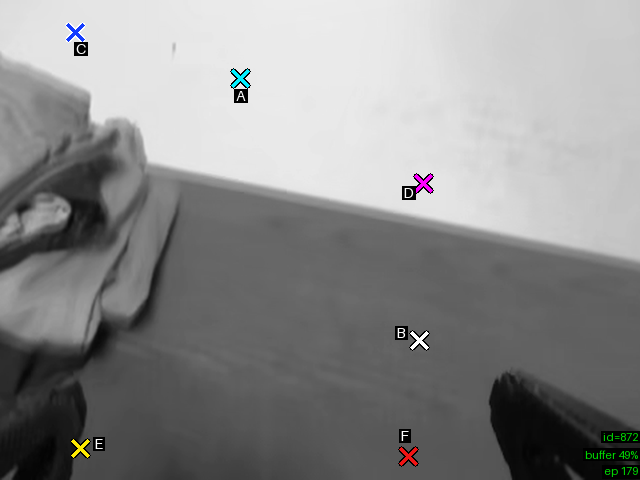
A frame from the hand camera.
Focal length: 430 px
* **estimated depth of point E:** 9.9 inches.
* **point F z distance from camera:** 11.9 inches.
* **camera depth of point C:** 20.7 inches.
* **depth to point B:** 16.2 inches.
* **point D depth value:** 24.1 inches.
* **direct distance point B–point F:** 5.0 inches.
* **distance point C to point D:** 19.6 inches.
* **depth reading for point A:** 21.6 inches.
